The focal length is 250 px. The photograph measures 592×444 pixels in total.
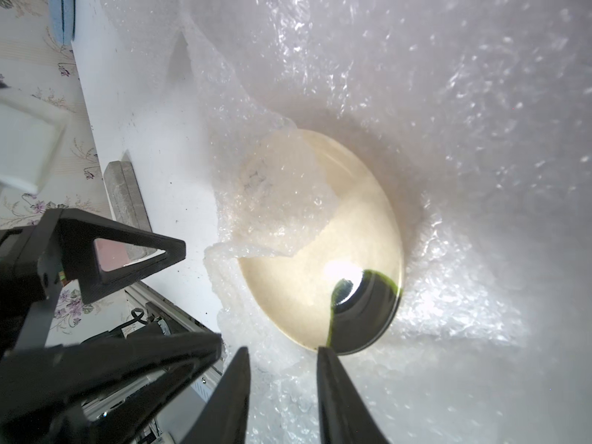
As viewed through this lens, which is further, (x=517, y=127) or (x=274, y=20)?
(x=274, y=20)

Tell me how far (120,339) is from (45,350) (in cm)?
2.2

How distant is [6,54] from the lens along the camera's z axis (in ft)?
1.583

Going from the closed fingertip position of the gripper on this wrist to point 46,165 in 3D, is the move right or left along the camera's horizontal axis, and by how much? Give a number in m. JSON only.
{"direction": "left", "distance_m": 0.087}

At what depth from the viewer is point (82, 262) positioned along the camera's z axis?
164mm

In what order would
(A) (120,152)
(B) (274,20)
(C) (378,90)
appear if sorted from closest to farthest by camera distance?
1. (C) (378,90)
2. (B) (274,20)
3. (A) (120,152)

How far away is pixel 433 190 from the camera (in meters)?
0.134

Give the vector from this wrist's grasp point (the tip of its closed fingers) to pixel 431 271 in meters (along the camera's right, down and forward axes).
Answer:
(0.080, -0.025, 0.049)

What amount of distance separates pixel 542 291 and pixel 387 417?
0.431 feet

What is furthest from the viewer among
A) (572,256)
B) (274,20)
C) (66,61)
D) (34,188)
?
(66,61)

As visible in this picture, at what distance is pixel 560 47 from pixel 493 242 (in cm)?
7.4

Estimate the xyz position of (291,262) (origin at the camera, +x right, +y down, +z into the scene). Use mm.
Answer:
(-4, 30, 202)

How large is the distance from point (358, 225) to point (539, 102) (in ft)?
0.303

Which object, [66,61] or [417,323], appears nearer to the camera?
[417,323]

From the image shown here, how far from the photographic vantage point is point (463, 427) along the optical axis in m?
0.152

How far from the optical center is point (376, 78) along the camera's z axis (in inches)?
5.43

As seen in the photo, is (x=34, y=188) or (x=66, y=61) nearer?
(x=34, y=188)

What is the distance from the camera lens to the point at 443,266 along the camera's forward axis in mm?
139

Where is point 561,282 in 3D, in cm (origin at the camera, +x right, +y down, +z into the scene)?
(11.1, 2.4, 11.2)

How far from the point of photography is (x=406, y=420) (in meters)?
0.176

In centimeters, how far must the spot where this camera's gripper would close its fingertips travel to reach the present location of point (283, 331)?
12.8

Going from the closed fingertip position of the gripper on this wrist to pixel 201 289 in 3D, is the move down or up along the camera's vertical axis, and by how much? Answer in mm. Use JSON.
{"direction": "down", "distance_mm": 37}

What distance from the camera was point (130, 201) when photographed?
1.335 ft

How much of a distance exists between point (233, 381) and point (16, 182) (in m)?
0.101

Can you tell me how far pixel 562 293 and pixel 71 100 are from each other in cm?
84.8

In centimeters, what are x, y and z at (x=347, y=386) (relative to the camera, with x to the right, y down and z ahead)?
(1.5, 4.6, 7.6)

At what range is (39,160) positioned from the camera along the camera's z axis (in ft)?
0.278
